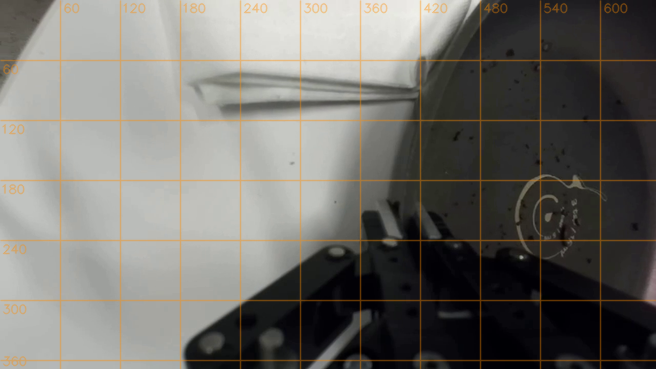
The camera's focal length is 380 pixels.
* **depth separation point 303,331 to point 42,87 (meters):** 0.051
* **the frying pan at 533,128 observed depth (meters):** 0.219
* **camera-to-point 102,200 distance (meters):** 0.160
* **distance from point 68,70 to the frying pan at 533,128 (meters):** 0.234
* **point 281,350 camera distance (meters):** 0.084
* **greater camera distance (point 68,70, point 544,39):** point 544,39
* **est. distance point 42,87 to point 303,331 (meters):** 0.142
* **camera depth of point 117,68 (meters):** 0.158
